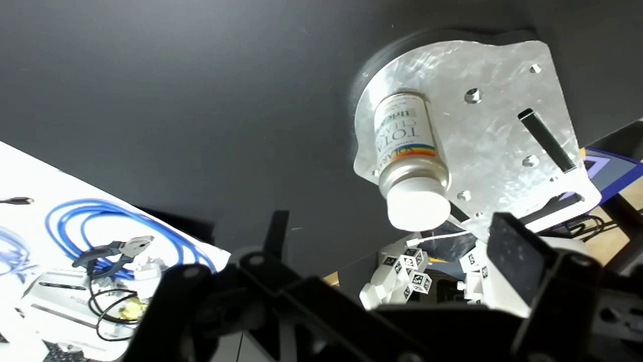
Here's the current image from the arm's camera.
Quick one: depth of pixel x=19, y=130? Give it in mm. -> 384 mm
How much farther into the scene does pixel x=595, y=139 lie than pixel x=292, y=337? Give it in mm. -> 253 mm
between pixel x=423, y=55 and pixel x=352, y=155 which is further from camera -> pixel x=352, y=155
